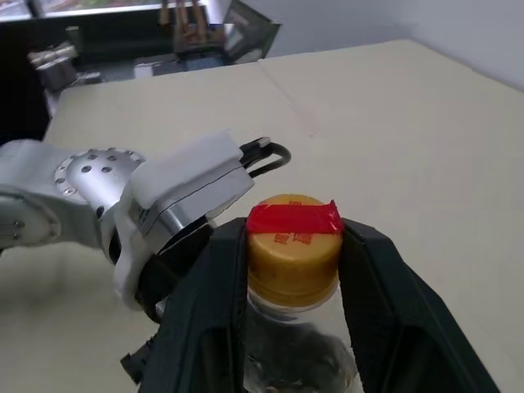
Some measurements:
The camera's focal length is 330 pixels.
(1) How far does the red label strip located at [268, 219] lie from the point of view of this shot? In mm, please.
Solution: Roughly 90 millimeters from the viewpoint.
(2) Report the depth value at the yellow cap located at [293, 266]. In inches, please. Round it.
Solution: Close to 3 inches.
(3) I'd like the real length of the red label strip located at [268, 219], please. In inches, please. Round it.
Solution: 1 inch, roughly.
